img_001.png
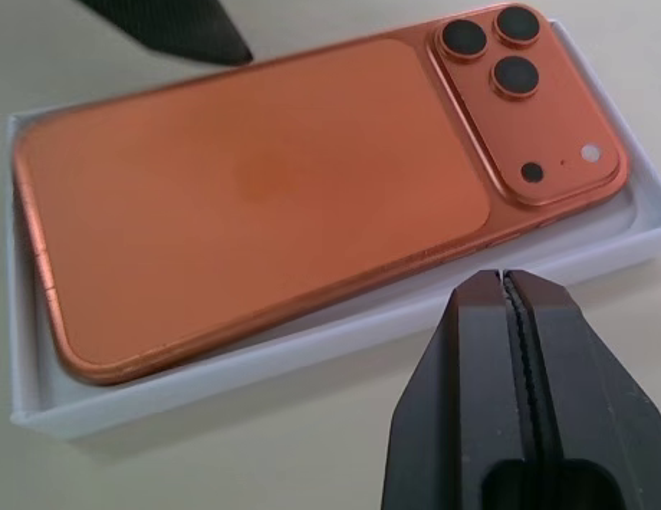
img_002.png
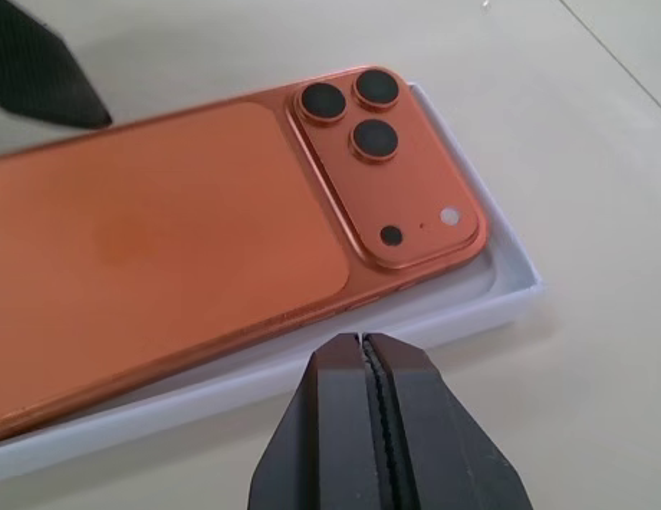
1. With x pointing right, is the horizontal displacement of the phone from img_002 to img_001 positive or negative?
Positive.
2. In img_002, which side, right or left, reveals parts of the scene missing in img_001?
Right.
